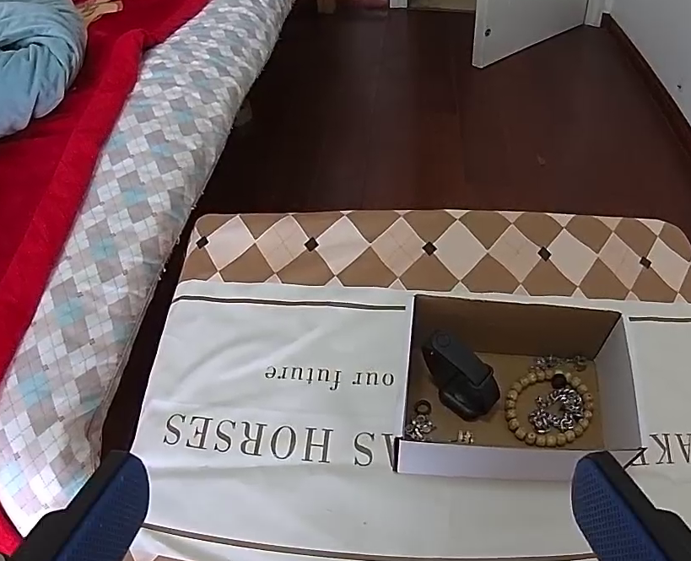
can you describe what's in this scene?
an open box holding a beaded bracelet, a black watch-like band and some silvery jewelry sits on a table with a cream and brown diamond-patterned cover. to the left is a bed with red and pale checked bedding, and behind is a dark wood floor with a white door. two dark blue gripper fingers poke in at the bottom corners.
is the bed at column 152, row 137 nearer to camera compared to the shallow open cardboard box at column 628, row 381
no
How far is it from the point at column 655, row 273 over to the point at column 659, row 52? (in centimeters) No need to be exact. Leave out the unit.
148
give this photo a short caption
open box of accessories beside a bed
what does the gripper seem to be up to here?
it looks like it's about to pick up or sort the accessories in the open box, though it isn't holding anything yet.
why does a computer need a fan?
it blows hot air away from parts like the processor so they don't overheat.
